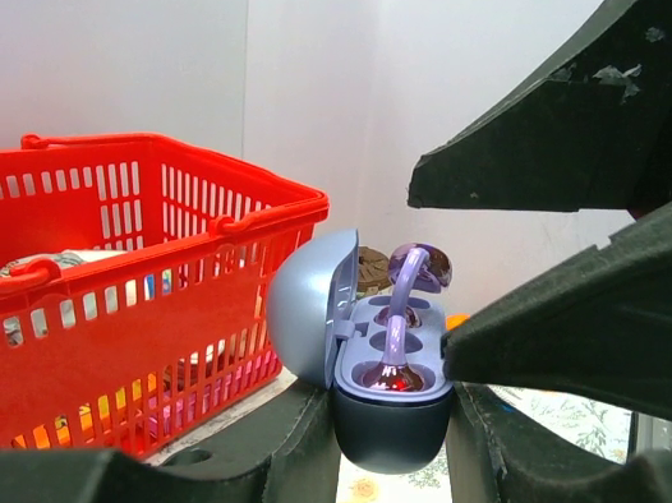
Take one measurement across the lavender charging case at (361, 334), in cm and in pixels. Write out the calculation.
True span ≈ 5.5 cm
Edge pixels: (301, 246), (439, 449)
Span in pixels = √((439 - 301)² + (449 - 246)²) = 245 px
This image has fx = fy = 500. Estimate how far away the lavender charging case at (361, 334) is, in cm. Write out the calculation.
Depth = focal length · true span / span in pixels = 500 · 5.5 / 245 = 11.2 cm
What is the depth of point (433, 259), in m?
0.14
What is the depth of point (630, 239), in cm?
9.0
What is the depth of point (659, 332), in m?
0.10
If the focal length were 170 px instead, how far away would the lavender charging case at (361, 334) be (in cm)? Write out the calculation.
Depth = focal length · true span / span in pixels = 170 · 5.5 / 245 = 3.8 cm
